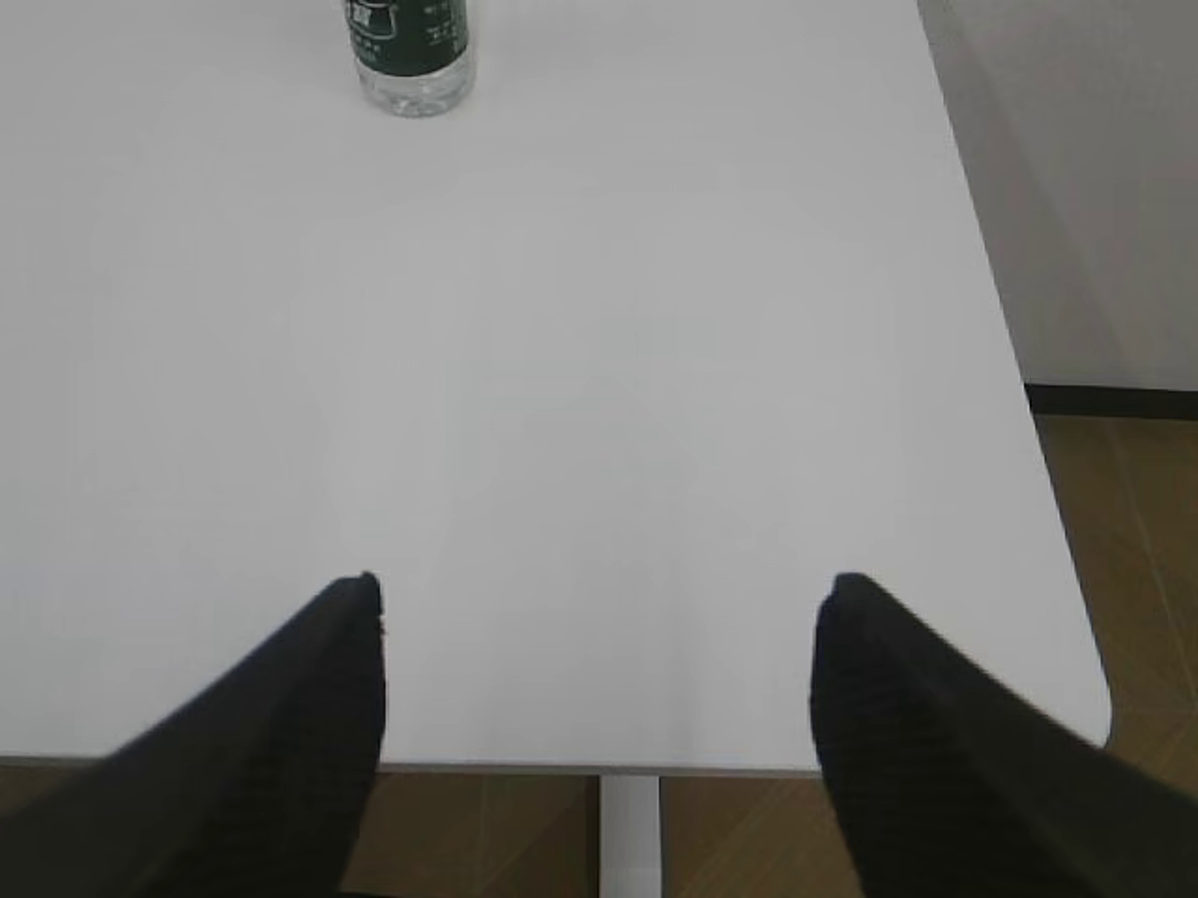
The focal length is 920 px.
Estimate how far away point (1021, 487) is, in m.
0.371
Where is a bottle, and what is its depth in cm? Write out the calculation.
Pixel: (414, 55)
Opposite edges: (356, 58), (472, 58)
Size in pixels = 472 - 356 = 116 px
True size: about 5.2 cm
Distance = focal length * true size / size in pixels = 920 * 5.2 / 116 = 41.2 cm
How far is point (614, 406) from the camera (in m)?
0.382
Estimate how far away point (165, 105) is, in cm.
45.3
